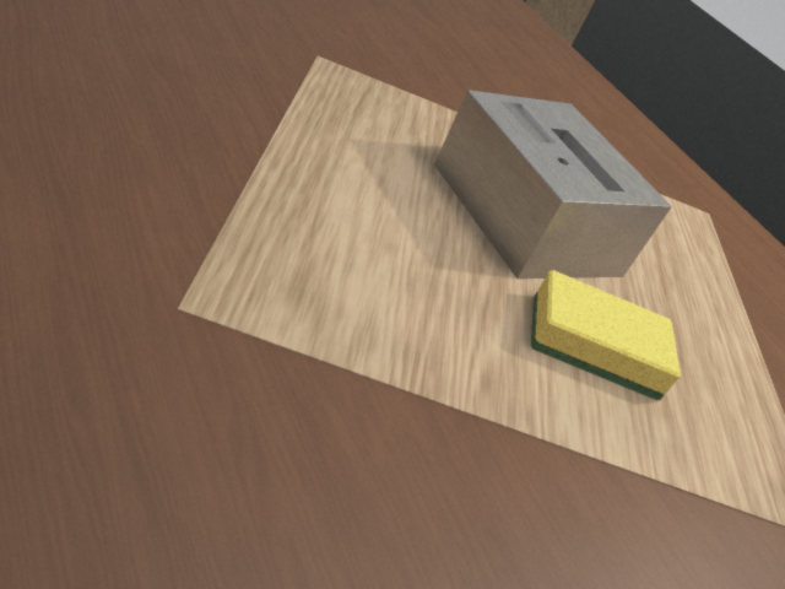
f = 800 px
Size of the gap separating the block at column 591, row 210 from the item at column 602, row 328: 1.8 cm
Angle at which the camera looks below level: 36°
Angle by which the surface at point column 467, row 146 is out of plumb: 0°
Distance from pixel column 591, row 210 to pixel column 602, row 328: 8.8 cm
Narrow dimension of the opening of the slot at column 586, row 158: 1.8 cm
